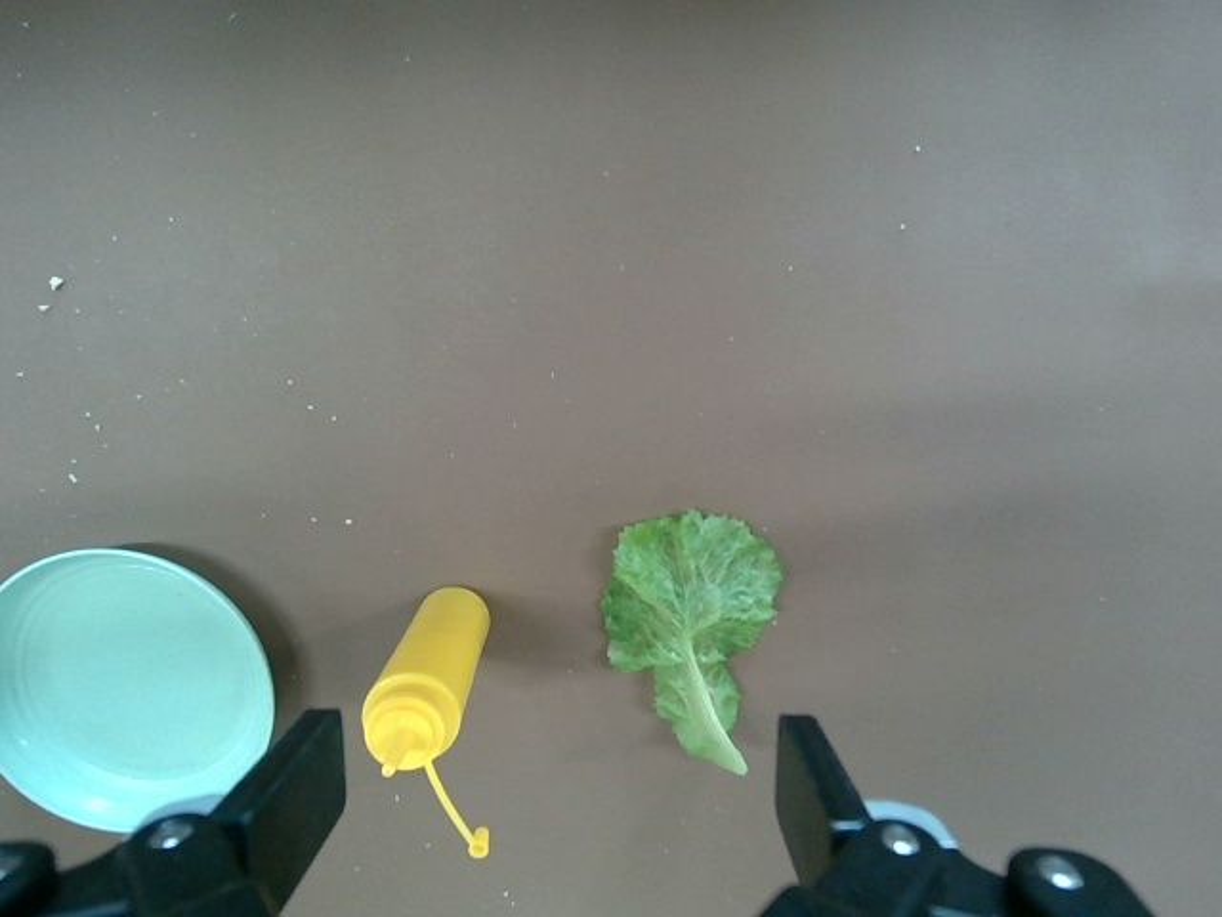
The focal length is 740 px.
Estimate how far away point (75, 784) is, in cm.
49.9
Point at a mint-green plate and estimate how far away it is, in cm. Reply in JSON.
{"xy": [138, 707], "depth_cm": 49.8}
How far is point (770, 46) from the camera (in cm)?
43.0
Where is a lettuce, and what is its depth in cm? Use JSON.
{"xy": [694, 583], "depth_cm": 47.5}
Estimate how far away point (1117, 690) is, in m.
0.505
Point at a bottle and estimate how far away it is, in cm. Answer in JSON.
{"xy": [413, 707], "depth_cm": 34.5}
